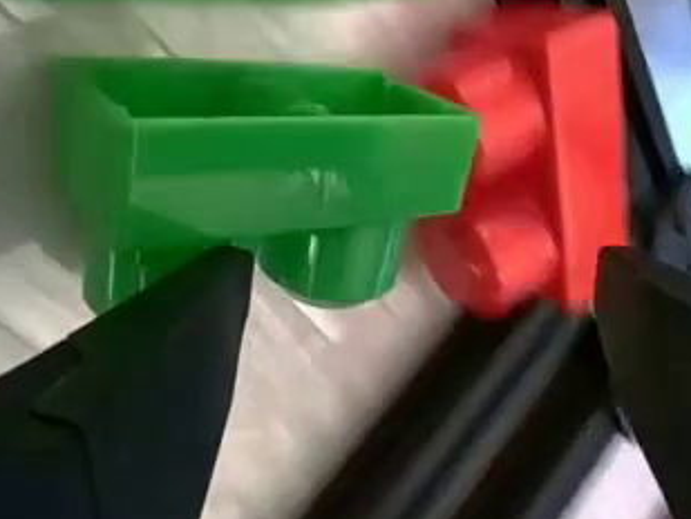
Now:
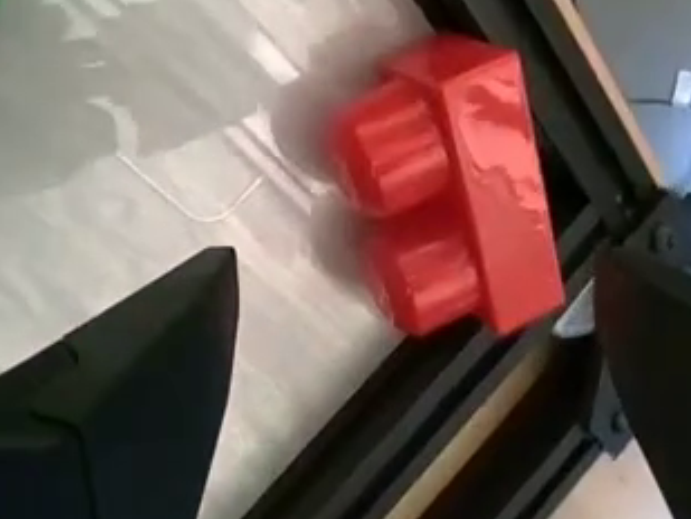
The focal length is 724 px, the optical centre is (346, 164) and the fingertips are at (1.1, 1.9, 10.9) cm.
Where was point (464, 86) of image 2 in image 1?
[564, 42]
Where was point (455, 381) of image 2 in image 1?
[510, 366]
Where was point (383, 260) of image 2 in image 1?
[468, 232]
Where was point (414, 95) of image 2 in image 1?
[501, 57]
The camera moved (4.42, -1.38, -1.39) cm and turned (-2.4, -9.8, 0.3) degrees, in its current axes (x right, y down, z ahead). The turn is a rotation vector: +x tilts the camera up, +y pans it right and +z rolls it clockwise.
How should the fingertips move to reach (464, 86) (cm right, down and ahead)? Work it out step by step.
Match in image 1: (564, 42)
Lens distortion: small
Corrected for the turn = (564, 42) rotated by (2.4, 9.8, -0.3) degrees = (710, -1)
Shift in x = 710 - 464 = 246 px
Pixels from centre = 710 - 346 = 364 px
Depth = (focal length × move right - pixels from centre × move ahead) / shift = (724 × 4.42 - 364 × (-1.39)) / 246 = (3200.08 - (-505.96)) / 246 = 3706.04 / 246 = 15.1 cm
Right of the camera = (x - centre x) × depth / focal length = (464 - 346) × 15.1 / 724 = 2.5 cm
Down from the camera = (y - centre y) × depth / focal length = (86 - 164) × 15.1 / 724 = -1.6 cm
From the fingertips = (right, down, depth) - fingertips = (2.5, -1.6, 15.1) - (1.1, 1.9, 10.9) = (1.4, -3.5, 4.2) cm
Would closing now pinch that exact spot? no
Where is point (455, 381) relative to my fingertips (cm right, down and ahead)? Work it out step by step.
Match in image 1: (510, 366)
Lens distortion: small
Corrected for the turn = (510, 366) rotated by (2.4, 9.8, -0.3) degrees = (645, 343)
Shift in x = 645 - 455 = 190 px
Pixels from centre = 645 - 346 = 299 px
Depth = (focal length × move right - pixels from centre × move ahead) / shift = (724 × 4.42 - 299 × (-1.39)) / 190 = (3200.08 - (-415.61)) / 190 = 3615.69 / 190 = 19.0 cm
Right of the camera = (x - centre x) × depth / focal length = (455 - 346) × 19.0 / 724 = 2.9 cm
Down from the camera = (y - centre y) × depth / focal length = (381 - 164) × 19.0 / 724 = 5.7 cm
From the fingertips = (right, down, depth) - fingertips = (2.9, 5.7, 19.0) - (1.1, 1.9, 10.9) = (1.8, 3.8, 8.1) cm
Would closing now pinch that exact spot? no
